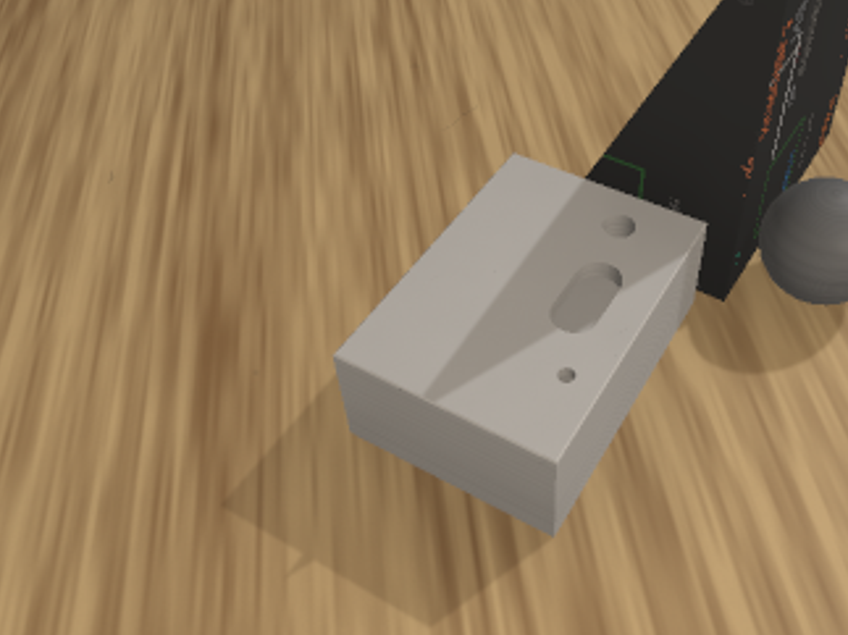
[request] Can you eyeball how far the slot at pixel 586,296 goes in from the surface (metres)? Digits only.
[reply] 0.006
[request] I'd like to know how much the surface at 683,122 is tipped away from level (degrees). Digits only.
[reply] 90
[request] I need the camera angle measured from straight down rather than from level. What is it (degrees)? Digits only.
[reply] 41
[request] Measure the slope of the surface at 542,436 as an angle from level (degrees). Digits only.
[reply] 1
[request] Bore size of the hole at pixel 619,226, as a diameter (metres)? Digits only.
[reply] 0.010
